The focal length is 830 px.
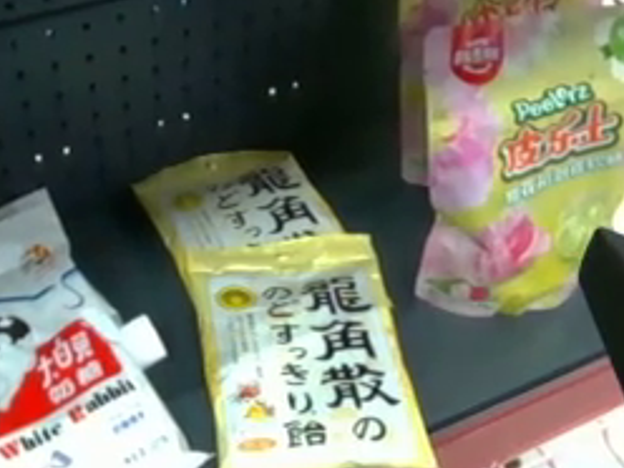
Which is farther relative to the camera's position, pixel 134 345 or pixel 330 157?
pixel 330 157

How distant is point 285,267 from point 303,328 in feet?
0.191

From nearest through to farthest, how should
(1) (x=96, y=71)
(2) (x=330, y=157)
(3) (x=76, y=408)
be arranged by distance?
1. (3) (x=76, y=408)
2. (1) (x=96, y=71)
3. (2) (x=330, y=157)

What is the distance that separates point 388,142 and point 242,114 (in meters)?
0.130

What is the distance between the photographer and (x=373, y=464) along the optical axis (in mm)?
478

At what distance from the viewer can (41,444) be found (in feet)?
1.466

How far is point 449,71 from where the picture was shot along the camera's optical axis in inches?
20.00

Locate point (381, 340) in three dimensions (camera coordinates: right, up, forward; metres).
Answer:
(0.043, -0.070, 0.541)

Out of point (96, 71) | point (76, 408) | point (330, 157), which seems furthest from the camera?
point (330, 157)

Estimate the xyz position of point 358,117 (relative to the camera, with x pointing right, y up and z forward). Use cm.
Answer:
(3.8, 9.9, 72.7)

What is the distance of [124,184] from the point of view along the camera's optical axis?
2.113 ft

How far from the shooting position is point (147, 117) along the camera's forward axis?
2.028 ft

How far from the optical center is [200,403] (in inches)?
19.99

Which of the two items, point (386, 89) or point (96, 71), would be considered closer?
point (96, 71)

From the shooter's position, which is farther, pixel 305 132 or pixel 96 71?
pixel 305 132

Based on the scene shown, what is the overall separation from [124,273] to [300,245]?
5.04 inches

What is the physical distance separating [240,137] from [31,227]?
0.206 m

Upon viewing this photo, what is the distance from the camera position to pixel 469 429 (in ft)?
1.776

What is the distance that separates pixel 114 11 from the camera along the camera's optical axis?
553 mm

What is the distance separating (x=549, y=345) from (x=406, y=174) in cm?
18.0

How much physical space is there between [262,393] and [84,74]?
25.5 cm

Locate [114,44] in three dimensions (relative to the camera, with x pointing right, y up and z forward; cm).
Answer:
(-13.7, 13.1, 56.8)

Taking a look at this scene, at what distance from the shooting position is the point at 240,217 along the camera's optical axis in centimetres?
61.7
